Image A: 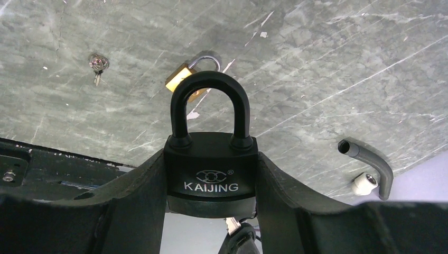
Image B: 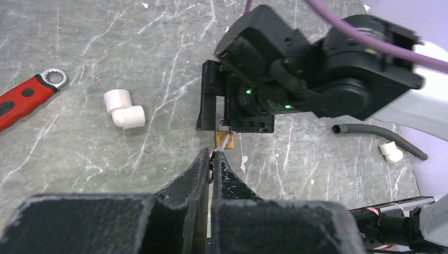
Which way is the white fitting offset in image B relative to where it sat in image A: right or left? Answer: Left.
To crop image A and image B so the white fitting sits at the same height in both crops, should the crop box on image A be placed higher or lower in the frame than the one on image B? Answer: Lower.
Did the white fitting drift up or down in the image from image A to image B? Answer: Up.
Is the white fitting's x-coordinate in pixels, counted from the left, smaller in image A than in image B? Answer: No.
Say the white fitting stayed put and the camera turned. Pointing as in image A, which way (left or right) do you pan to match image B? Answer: Right.
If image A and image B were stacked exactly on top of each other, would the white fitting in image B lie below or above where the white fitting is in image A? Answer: Above.
